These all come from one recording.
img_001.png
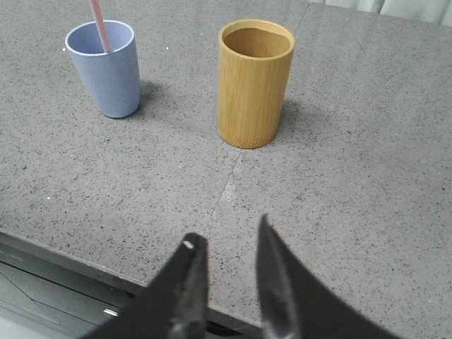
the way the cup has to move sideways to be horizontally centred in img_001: right.
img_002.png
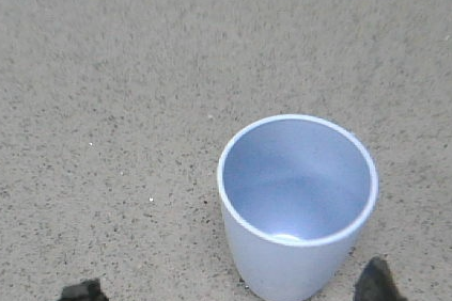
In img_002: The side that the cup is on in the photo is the right.
